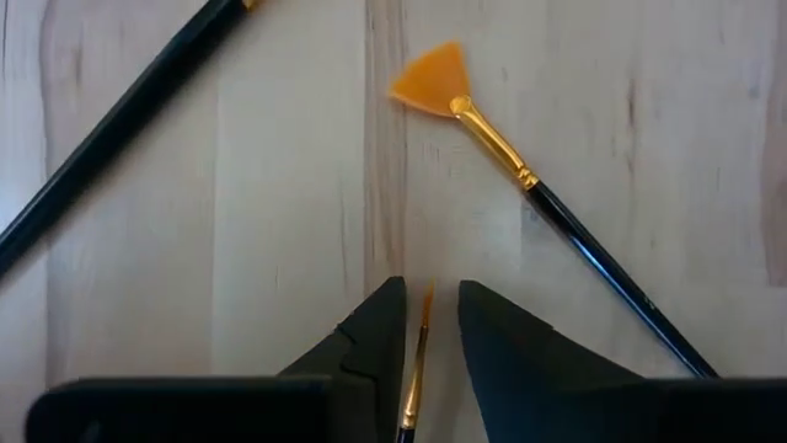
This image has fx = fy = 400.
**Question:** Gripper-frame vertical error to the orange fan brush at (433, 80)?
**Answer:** It's 2.2 in up.

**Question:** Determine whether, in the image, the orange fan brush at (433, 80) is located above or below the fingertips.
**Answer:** The orange fan brush at (433, 80) appears above the fingertips in the image.

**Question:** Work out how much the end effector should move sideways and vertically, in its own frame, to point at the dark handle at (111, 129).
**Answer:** The gripper should go 3.6 in left and 1.7 in up.

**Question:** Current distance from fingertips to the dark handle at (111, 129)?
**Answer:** About 4.0 in straight-line.

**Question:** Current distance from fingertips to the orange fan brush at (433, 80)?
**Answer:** About 2.3 in straight-line.

